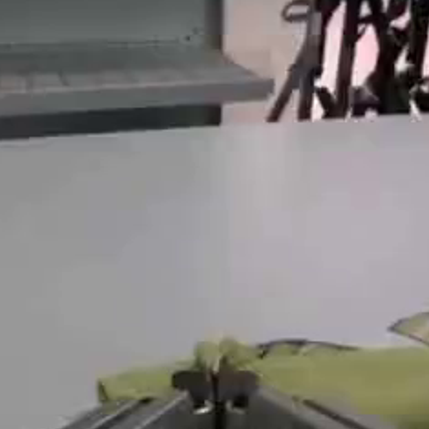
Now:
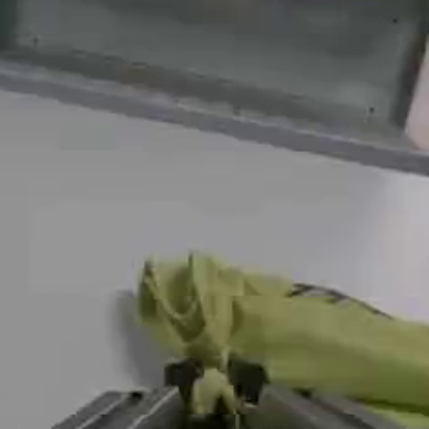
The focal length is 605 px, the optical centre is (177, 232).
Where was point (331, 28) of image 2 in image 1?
out of view
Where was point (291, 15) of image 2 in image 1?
out of view
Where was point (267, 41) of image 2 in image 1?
out of view
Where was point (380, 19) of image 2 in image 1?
out of view
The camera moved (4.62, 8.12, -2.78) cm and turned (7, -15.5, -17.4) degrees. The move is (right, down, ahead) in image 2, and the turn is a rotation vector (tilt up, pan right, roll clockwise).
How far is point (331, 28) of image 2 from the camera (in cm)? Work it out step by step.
In image 1: out of view, so can't triangulate
Depth ~ 131.8 cm
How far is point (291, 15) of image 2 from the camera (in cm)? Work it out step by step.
In image 1: out of view, so can't triangulate
Depth ~ 131.3 cm
